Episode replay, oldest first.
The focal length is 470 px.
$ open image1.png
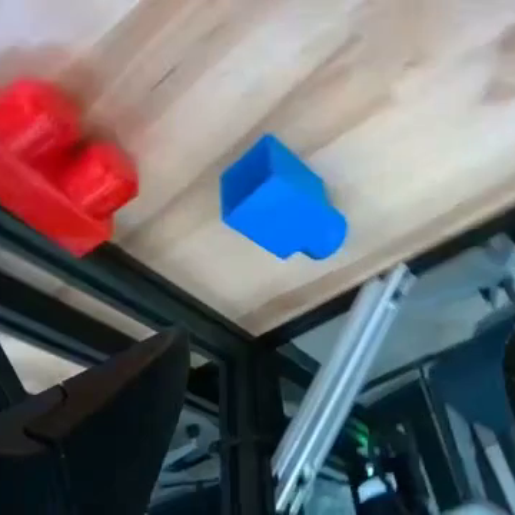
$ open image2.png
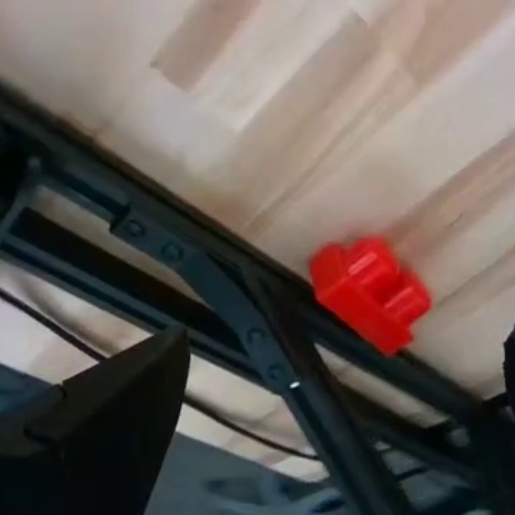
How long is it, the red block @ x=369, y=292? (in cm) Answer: about 6.5 cm
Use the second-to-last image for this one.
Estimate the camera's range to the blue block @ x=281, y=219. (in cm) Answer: about 19.8 cm
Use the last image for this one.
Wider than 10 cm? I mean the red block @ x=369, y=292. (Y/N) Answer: N
